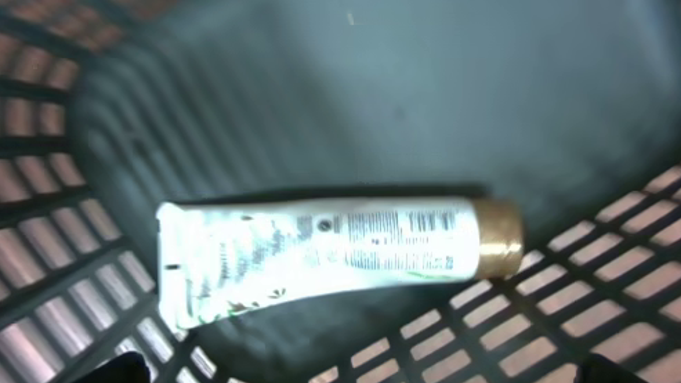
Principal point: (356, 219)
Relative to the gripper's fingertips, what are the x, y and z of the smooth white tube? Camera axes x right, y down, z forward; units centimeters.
[-1.5, -1.6, 15.6]

